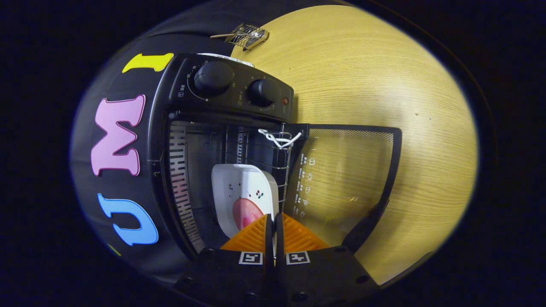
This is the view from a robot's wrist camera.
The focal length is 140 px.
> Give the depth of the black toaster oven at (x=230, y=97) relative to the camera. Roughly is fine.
12 cm
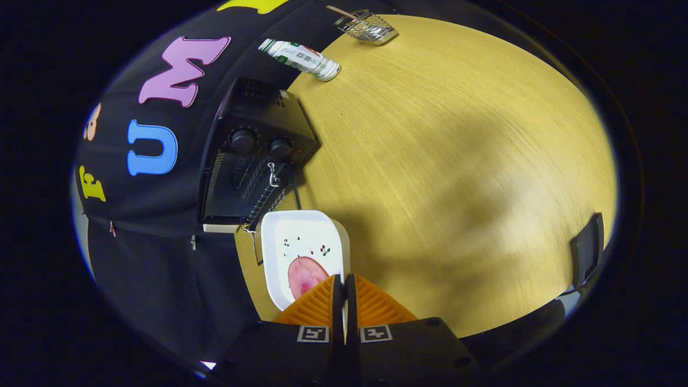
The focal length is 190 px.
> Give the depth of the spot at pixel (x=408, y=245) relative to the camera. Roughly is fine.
22 cm
